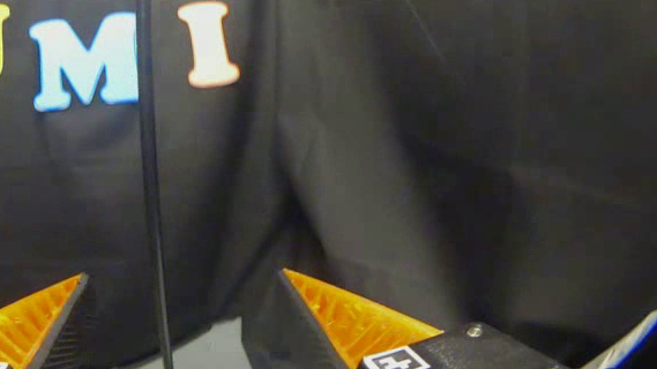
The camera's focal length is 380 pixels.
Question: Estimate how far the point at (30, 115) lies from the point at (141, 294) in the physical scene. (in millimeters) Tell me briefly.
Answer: Taking depth into account, the point at (141, 294) and the point at (30, 115) are 776mm apart.

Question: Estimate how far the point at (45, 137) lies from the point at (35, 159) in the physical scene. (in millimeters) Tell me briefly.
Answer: Taking depth into account, the point at (35, 159) and the point at (45, 137) are 86mm apart.

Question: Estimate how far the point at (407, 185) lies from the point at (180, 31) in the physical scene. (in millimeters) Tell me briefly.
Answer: Taking depth into account, the point at (180, 31) and the point at (407, 185) are 841mm apart.

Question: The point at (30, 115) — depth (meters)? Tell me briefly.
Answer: The camera is separated from the point at (30, 115) by 0.799m.

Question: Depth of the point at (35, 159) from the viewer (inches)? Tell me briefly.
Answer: The range from the camera to the point at (35, 159) is 32.8in.

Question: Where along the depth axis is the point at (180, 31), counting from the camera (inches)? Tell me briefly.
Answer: The point at (180, 31) appears at a camera distance of 38.9in.

